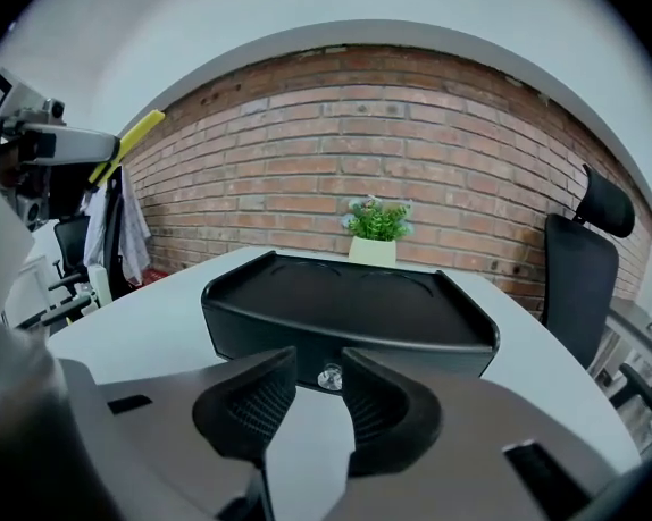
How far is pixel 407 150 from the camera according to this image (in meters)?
0.422

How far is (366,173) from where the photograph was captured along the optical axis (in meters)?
0.466

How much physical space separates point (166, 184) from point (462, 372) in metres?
1.172

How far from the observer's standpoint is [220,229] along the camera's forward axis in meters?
0.631

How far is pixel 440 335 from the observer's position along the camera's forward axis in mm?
113

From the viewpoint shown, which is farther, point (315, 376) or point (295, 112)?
point (295, 112)

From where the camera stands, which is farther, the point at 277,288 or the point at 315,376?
the point at 277,288

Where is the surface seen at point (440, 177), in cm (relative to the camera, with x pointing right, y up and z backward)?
(32.9, 23.8, -42.2)

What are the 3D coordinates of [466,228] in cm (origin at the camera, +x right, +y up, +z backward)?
(42.5, 9.7, -44.2)

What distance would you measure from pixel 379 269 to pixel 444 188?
0.402 m

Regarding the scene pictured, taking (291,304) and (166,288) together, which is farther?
(166,288)

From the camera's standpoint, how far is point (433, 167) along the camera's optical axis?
16.49 inches

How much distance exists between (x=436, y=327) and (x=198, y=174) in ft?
2.924

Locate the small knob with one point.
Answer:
(329,375)

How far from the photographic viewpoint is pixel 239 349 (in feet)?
0.452

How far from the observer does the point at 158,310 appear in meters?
0.208

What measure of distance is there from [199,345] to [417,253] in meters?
0.560

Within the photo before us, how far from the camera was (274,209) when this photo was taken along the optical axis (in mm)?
558
